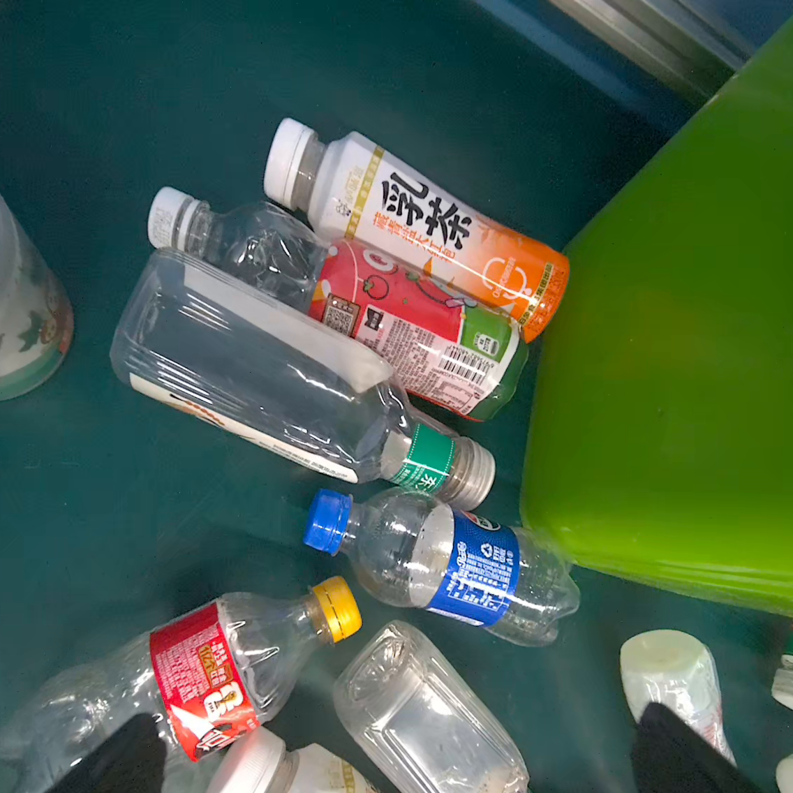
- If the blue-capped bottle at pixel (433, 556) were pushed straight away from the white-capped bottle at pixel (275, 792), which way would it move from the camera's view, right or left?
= right
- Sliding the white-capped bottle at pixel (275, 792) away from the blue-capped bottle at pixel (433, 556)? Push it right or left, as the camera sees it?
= left
